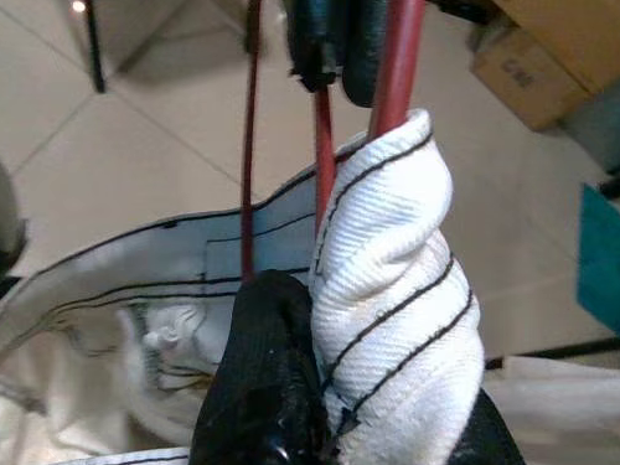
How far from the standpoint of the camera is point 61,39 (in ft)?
3.068

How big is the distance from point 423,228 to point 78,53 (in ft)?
3.436

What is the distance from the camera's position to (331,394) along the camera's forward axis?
0.063 m

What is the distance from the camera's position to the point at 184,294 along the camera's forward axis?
0.514ft

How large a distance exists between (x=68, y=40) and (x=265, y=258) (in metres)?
1.001

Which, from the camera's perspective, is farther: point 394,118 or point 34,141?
point 34,141

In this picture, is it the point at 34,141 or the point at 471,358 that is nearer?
the point at 471,358

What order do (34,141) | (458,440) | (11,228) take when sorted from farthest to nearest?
(34,141) > (11,228) > (458,440)

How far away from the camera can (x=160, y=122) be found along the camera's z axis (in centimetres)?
95.0

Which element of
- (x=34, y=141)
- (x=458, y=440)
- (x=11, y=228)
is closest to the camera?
(x=458, y=440)

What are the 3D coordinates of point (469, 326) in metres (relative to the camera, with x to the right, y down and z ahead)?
(0.020, 0.012, 0.063)

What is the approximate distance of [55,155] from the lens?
0.849 metres

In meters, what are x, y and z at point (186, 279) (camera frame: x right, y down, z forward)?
(-0.039, 0.015, 0.156)

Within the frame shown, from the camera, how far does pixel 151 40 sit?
101.5 centimetres

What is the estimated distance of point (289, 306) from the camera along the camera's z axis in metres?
0.071

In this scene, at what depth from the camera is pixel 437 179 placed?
0.063 metres

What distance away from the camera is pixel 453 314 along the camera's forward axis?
63 millimetres

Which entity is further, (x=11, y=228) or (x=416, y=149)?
(x=11, y=228)

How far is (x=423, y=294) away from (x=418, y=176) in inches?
0.57

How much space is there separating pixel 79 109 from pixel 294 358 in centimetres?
96.5

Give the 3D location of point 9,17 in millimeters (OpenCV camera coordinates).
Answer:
(-562, -401, 908)

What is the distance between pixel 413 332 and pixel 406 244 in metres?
0.011

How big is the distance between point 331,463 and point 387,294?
0.069 feet
